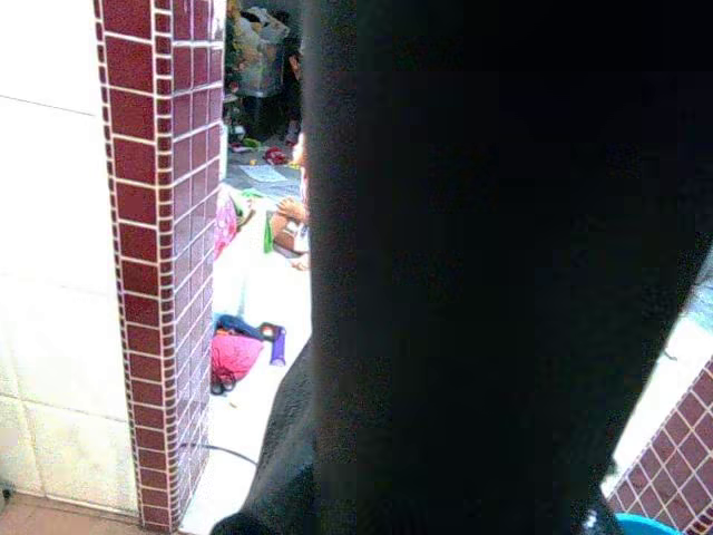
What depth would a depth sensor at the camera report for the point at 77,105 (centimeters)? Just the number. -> 47.5
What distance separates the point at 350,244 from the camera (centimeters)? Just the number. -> 6.1
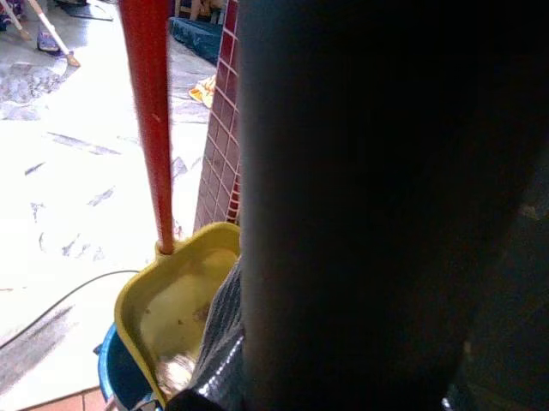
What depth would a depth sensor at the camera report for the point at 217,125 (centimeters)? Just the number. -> 65.5
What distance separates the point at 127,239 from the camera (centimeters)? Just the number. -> 110.4
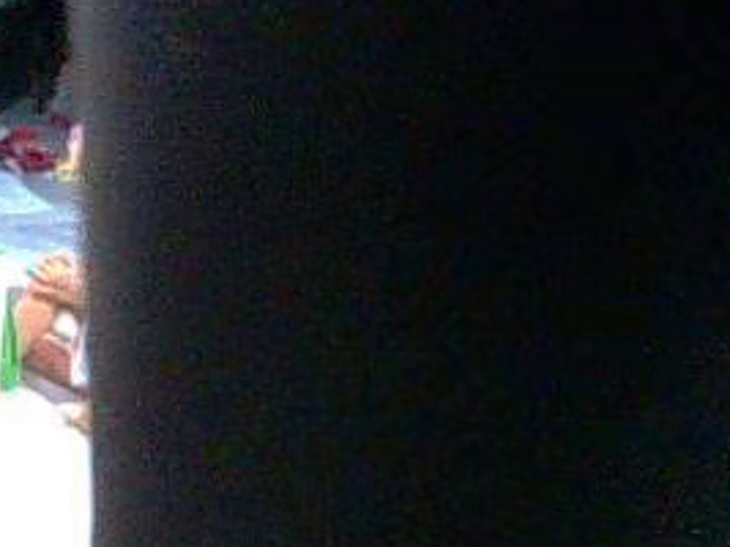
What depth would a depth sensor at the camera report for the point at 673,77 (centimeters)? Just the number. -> 5.5
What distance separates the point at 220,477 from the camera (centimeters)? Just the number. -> 5.9
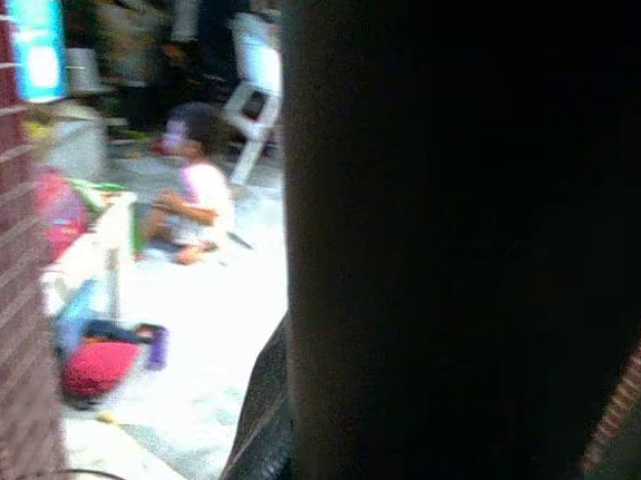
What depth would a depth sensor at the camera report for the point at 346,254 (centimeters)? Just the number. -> 6.4
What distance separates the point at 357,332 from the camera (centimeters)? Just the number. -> 6.7
